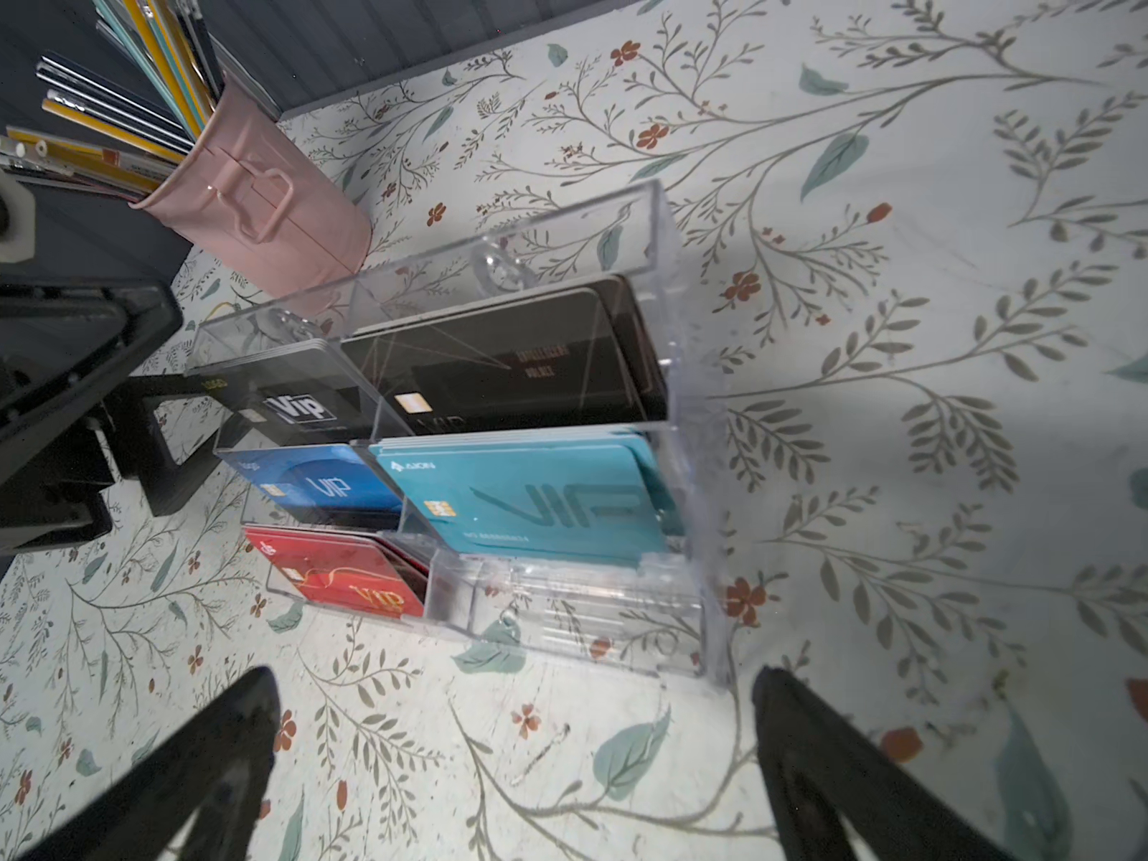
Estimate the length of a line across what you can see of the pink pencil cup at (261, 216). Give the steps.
True size ≈ 8.4 cm
Opposite edges: (224, 263), (308, 158)
Size in pixels = √((308 - 224)² + (263 - 158)²) = 134 px
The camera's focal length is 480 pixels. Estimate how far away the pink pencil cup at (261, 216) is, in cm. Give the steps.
Depth = focal length · true size / size in pixels = 480 · 8.4 / 134 = 30.1 cm
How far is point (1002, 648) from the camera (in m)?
0.12
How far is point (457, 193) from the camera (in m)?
0.32
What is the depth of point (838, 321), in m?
0.17
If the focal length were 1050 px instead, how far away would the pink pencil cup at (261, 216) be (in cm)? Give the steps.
Depth = focal length · true size / size in pixels = 1050 · 8.4 / 134 = 65.8 cm
